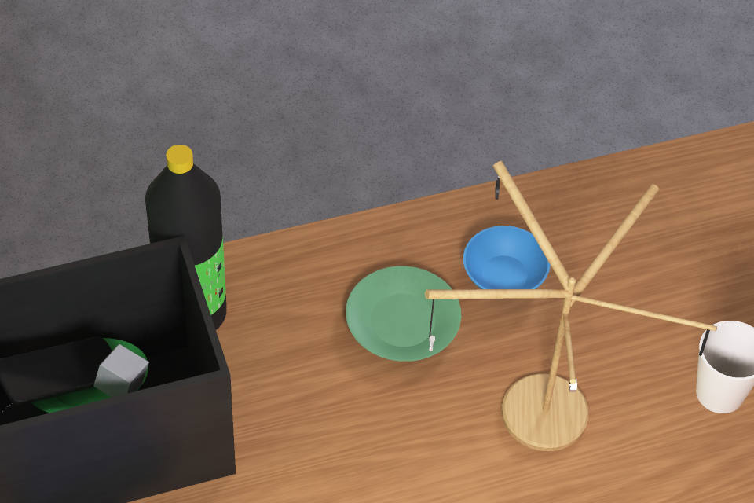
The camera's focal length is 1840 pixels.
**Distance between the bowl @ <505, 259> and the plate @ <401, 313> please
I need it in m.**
0.16

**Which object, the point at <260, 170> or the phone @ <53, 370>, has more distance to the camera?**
point at <260, 170>

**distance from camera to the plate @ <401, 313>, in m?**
2.35

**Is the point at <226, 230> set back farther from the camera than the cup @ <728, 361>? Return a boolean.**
true

